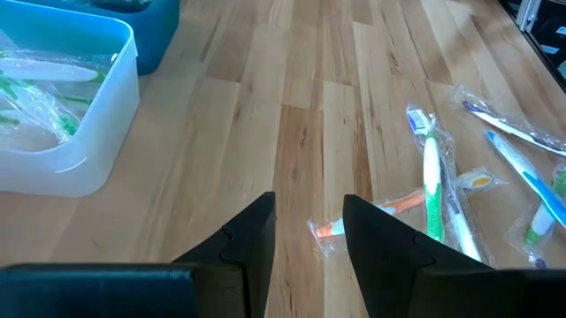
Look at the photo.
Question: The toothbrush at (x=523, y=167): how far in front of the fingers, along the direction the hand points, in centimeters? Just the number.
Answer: 17.8

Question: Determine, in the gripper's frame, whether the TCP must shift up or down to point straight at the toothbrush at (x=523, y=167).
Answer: down

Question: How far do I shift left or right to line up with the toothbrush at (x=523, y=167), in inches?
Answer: right: 9.3

